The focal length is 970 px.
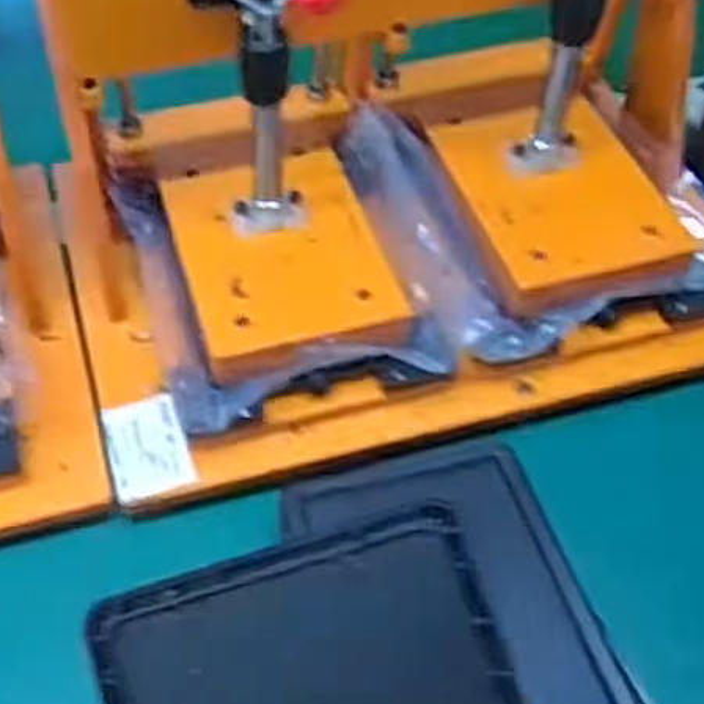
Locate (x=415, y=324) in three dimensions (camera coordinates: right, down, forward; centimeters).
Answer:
(3.2, -1.4, 49.7)

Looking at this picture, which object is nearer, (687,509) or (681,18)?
(687,509)

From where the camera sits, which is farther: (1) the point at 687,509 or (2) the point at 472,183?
(2) the point at 472,183

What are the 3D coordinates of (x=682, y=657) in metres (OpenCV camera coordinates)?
(0.145, 0.135, 0.444)

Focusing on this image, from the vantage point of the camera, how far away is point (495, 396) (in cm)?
51.7

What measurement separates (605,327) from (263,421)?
190 millimetres

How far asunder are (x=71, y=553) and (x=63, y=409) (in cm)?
7.6

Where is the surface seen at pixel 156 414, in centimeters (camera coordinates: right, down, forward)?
(-10.2, 3.2, 49.3)

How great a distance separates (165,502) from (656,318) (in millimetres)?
277

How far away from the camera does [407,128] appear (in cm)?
57.4

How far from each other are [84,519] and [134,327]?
11.8cm

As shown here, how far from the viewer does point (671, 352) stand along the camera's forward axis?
0.535 meters

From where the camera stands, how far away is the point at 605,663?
415 mm

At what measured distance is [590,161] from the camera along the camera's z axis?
557mm

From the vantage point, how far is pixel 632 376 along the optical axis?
52.9 centimetres

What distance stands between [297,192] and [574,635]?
260mm

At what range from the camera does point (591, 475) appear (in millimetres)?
500

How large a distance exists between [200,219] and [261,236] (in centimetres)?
3.7

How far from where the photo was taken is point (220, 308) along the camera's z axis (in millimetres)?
484

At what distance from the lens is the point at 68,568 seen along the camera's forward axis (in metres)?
0.457
